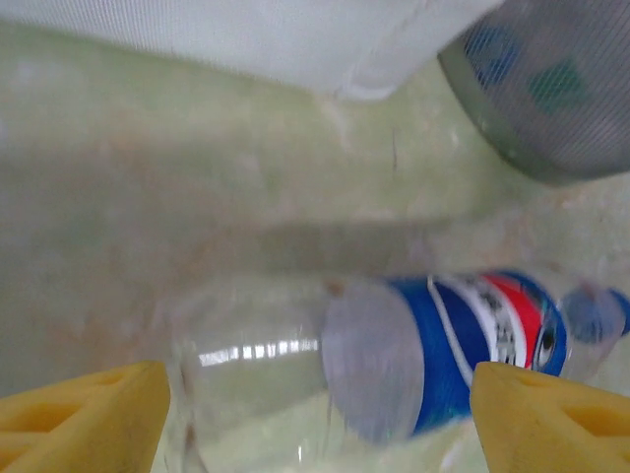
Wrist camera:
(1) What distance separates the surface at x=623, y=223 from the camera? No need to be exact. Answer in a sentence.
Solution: The distance between the lens and the surface at x=623, y=223 is 0.32 m.
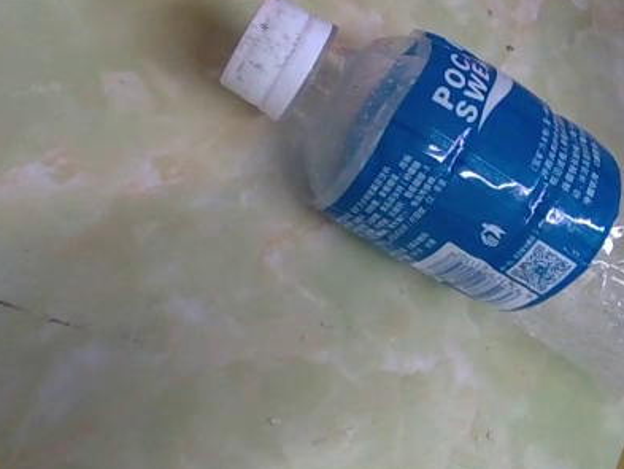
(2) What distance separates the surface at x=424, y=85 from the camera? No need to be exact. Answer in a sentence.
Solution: The distance between the lens and the surface at x=424, y=85 is 0.16 m.
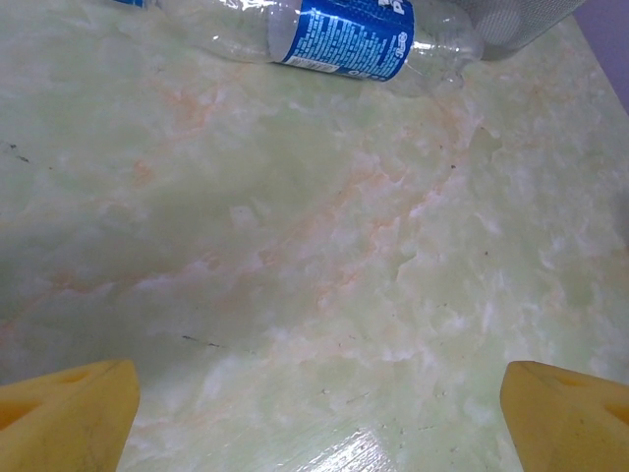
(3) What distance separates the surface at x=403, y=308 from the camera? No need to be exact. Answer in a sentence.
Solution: The distance between the lens and the surface at x=403, y=308 is 0.24 m.
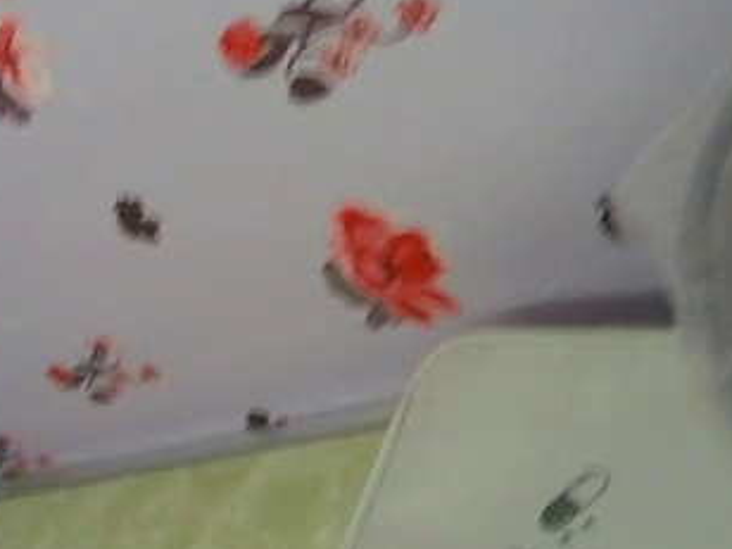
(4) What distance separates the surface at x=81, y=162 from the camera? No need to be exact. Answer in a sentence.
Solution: The distance between the lens and the surface at x=81, y=162 is 0.60 m.
